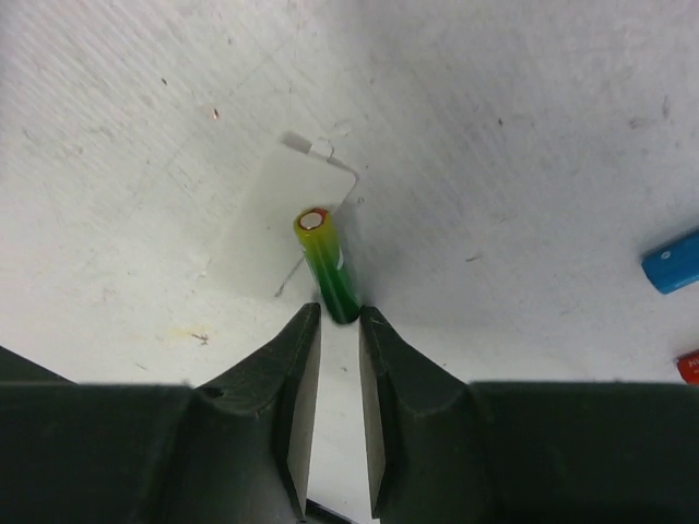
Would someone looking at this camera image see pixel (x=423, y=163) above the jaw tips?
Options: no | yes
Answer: yes
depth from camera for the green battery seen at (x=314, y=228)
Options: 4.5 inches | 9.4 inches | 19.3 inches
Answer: 4.5 inches
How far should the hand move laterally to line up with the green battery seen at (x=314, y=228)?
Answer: 0.2 inches to the left
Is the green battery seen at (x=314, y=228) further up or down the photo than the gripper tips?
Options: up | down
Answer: up
